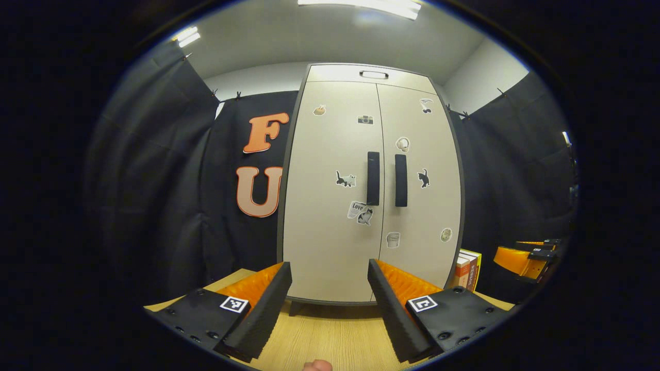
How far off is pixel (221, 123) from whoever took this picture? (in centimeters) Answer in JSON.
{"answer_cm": 94.2}
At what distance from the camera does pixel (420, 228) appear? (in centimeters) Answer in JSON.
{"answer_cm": 38.7}
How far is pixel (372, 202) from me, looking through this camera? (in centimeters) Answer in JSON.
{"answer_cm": 36.7}
